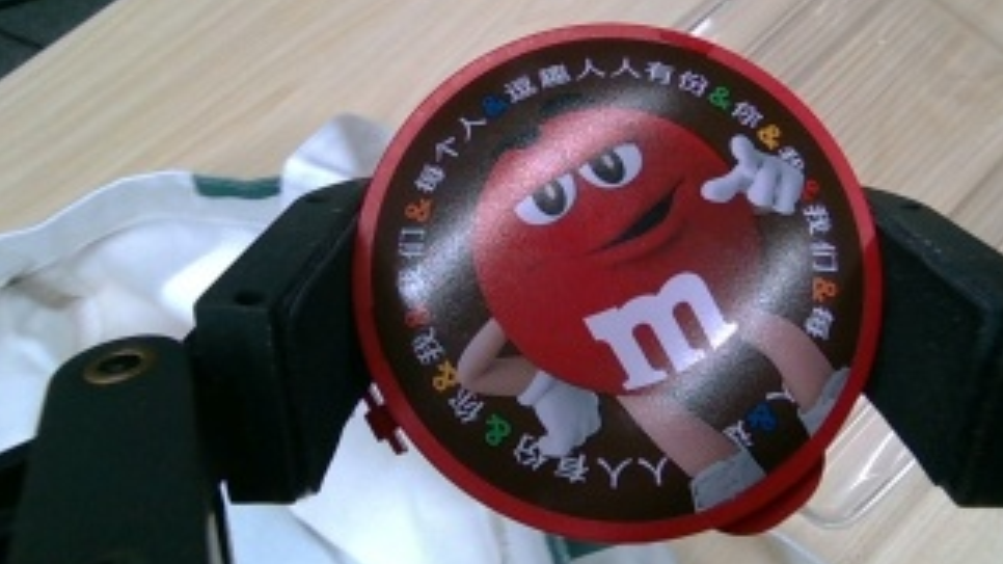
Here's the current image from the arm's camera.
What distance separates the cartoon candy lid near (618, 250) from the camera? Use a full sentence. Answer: The cartoon candy lid near (618, 250) sits 8.2 centimetres from the camera.
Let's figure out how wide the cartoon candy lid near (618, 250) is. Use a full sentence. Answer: Measured across, the cartoon candy lid near (618, 250) comes to 6.4 centimetres.
